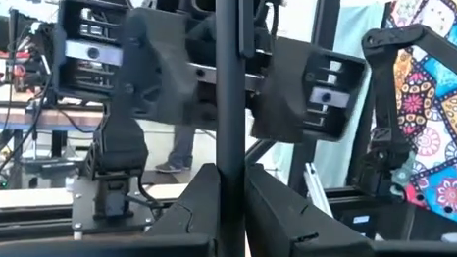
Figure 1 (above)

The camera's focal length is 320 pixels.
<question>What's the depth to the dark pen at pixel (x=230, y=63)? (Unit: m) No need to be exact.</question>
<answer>From the lens, the dark pen at pixel (x=230, y=63) is about 0.1 metres away.</answer>
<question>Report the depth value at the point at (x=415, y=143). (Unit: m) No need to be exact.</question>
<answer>The camera is separated from the point at (x=415, y=143) by 2.0 metres.</answer>
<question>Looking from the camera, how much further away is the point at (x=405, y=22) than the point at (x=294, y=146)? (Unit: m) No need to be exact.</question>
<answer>The extra depth of the point at (x=405, y=22) over the point at (x=294, y=146) is 1.5 metres.</answer>
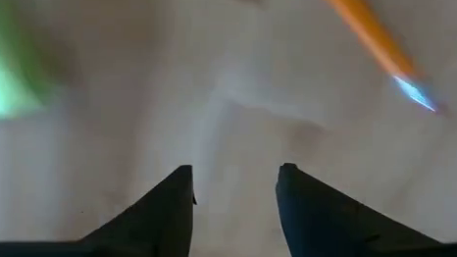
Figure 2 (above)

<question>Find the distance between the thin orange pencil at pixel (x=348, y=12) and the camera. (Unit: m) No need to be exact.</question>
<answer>The thin orange pencil at pixel (x=348, y=12) lies at roughly 0.1 metres from the camera.</answer>
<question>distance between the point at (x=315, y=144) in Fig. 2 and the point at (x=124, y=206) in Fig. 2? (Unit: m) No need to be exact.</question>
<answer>Going straight from the point at (x=315, y=144) in Fig. 2 to the point at (x=124, y=206) in Fig. 2 covers 0.1 metres.</answer>
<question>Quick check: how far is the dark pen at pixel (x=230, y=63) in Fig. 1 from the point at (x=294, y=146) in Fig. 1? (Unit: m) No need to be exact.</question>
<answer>Taking depth into account, the dark pen at pixel (x=230, y=63) in Fig. 1 and the point at (x=294, y=146) in Fig. 1 are 0.5 metres apart.</answer>
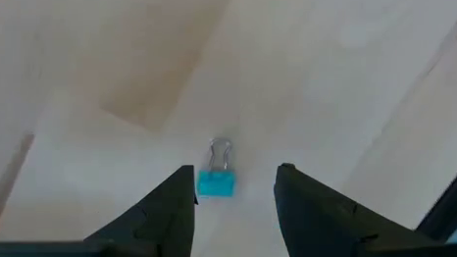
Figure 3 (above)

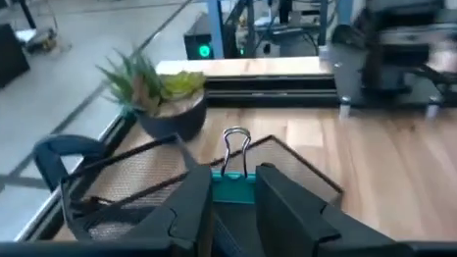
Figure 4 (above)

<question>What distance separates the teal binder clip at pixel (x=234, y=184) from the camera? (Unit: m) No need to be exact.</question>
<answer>The image puts the teal binder clip at pixel (x=234, y=184) at a depth of 0.1 metres.</answer>
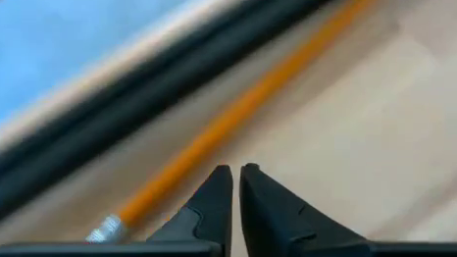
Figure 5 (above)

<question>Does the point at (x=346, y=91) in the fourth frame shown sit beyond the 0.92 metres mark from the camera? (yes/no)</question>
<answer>no</answer>
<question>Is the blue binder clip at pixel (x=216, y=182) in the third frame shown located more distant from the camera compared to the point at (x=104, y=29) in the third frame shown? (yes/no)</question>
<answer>yes</answer>
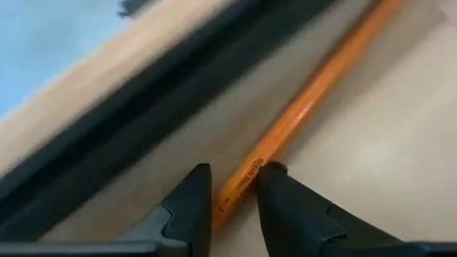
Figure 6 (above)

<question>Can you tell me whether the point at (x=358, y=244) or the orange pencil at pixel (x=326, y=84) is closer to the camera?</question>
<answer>Of the point at (x=358, y=244) and the orange pencil at pixel (x=326, y=84), nearest the camera position is the point at (x=358, y=244).</answer>
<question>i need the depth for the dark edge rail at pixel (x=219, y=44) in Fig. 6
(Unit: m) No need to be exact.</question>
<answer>Along the camera's viewing axis, the dark edge rail at pixel (x=219, y=44) in Fig. 6 is 0.1 metres out.</answer>
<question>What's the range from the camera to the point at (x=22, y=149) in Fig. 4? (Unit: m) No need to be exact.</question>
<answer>The camera's distance to the point at (x=22, y=149) in Fig. 4 comes out to 1.9 metres.</answer>
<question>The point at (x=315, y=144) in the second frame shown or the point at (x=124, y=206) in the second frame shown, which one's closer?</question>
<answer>In the depth comparison of the point at (x=124, y=206) in the second frame shown and the point at (x=315, y=144) in the second frame shown, the closer one is the point at (x=315, y=144) in the second frame shown.</answer>
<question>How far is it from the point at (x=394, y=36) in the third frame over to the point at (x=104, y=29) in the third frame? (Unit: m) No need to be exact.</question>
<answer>From the point at (x=394, y=36) in the third frame to the point at (x=104, y=29) in the third frame it is 0.1 metres.</answer>
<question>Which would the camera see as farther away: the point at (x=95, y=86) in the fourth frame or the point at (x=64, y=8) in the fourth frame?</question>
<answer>Of the pair the point at (x=95, y=86) in the fourth frame and the point at (x=64, y=8) in the fourth frame, the one farther out is the point at (x=64, y=8) in the fourth frame.</answer>
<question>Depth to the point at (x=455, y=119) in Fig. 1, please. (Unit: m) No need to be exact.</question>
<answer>Seen from the camera, the point at (x=455, y=119) in Fig. 1 lies at a depth of 1.8 metres.</answer>
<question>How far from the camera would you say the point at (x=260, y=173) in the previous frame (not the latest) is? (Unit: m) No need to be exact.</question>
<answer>The depth of the point at (x=260, y=173) in the previous frame (not the latest) is 0.1 metres.</answer>
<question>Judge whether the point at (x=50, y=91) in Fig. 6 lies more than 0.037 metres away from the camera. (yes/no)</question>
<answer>yes</answer>
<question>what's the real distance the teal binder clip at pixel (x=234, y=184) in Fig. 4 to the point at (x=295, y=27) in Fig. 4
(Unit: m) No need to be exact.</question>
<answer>The Euclidean distance from the teal binder clip at pixel (x=234, y=184) in Fig. 4 to the point at (x=295, y=27) in Fig. 4 measures 2.4 metres.</answer>
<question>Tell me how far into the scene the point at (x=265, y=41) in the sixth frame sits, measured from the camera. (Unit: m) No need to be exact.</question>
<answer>Measured from the camera, the point at (x=265, y=41) in the sixth frame is 0.1 metres away.</answer>
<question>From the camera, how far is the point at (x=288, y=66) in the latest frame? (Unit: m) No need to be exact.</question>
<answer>The point at (x=288, y=66) in the latest frame appears at a camera distance of 0.1 metres.</answer>
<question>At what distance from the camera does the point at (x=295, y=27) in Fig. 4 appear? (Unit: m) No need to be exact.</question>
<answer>The range from the camera to the point at (x=295, y=27) in Fig. 4 is 2.4 metres.</answer>
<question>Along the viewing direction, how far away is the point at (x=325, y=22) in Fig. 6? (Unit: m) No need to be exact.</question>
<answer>From where the picture was taken, the point at (x=325, y=22) in Fig. 6 is about 0.1 metres away.</answer>
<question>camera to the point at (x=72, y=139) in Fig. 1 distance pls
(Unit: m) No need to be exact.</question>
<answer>The camera's distance to the point at (x=72, y=139) in Fig. 1 comes out to 2.7 metres.</answer>
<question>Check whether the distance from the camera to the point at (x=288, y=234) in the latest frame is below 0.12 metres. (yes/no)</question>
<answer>yes</answer>
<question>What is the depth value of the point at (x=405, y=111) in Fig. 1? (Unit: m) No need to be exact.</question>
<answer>The point at (x=405, y=111) in Fig. 1 has a depth from the camera of 2.1 metres.</answer>
